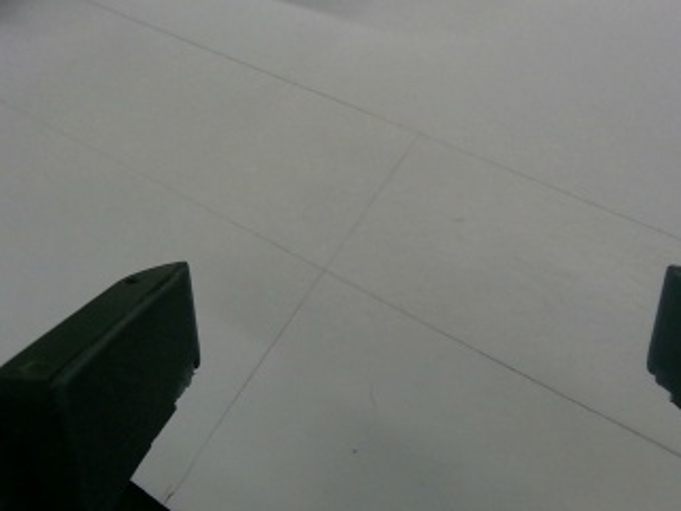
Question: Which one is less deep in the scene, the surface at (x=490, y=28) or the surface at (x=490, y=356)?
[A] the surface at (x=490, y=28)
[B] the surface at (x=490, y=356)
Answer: B

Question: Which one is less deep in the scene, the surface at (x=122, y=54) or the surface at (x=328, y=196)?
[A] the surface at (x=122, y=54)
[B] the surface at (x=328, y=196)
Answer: B

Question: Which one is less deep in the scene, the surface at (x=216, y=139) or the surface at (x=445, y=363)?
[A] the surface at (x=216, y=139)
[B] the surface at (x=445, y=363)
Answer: B

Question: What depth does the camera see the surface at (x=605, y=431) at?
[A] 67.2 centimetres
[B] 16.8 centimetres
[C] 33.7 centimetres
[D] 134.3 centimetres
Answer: B

